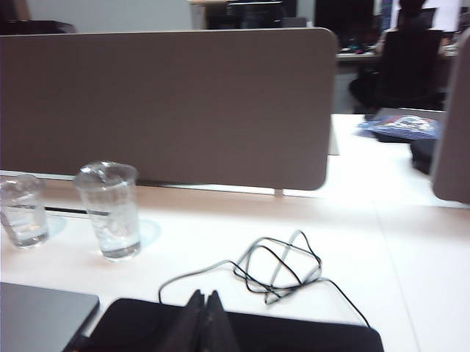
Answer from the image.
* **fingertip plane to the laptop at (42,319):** 8.0 in.
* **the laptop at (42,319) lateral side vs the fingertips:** Left.
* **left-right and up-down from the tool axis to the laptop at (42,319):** 9.8 in left, then 12.0 in down.
